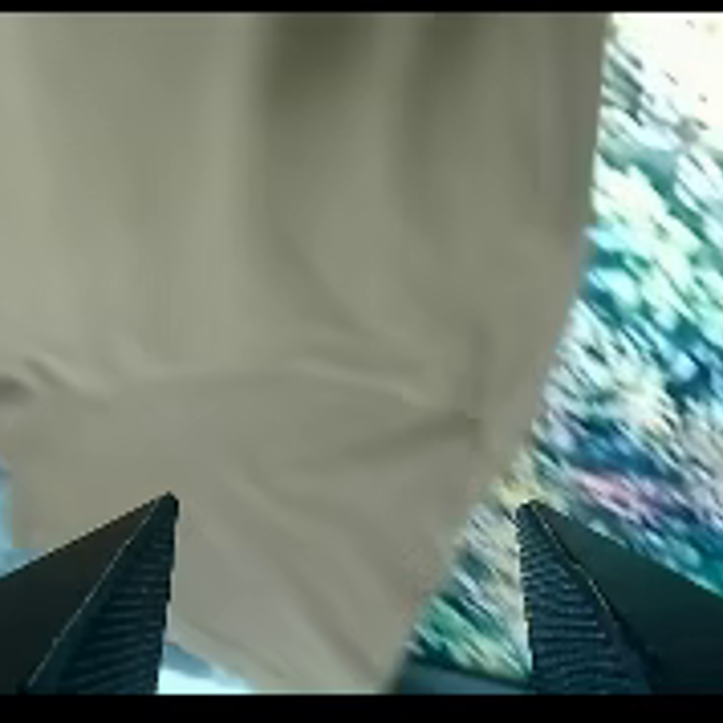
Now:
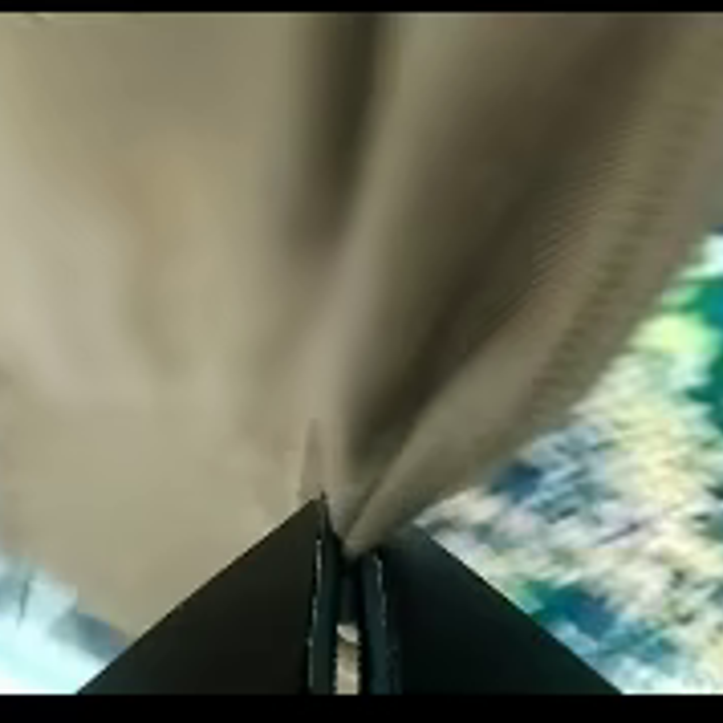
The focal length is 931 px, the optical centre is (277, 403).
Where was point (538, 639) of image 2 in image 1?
on the gripper
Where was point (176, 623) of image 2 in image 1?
on the gripper
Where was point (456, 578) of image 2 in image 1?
on the gripper
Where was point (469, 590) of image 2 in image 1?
on the gripper
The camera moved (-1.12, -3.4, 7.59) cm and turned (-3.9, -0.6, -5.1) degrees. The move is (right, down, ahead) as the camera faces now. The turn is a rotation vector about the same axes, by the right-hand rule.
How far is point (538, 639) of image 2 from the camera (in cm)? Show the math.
Same point in image 1: it moves with the camera, so can't triangulate
Estimated depth ~ 11.5 cm
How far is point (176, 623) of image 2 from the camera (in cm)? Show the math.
Same point in image 1: it moves with the camera, so can't triangulate
Estimated depth ~ 12.0 cm
